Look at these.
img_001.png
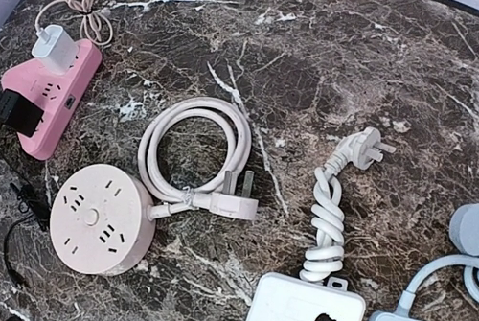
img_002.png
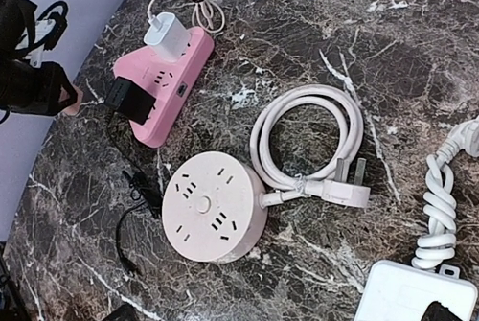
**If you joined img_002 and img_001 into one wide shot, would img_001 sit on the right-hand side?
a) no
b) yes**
b

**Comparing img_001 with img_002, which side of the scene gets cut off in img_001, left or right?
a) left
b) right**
a

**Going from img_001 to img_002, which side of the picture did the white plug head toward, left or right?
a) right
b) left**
a

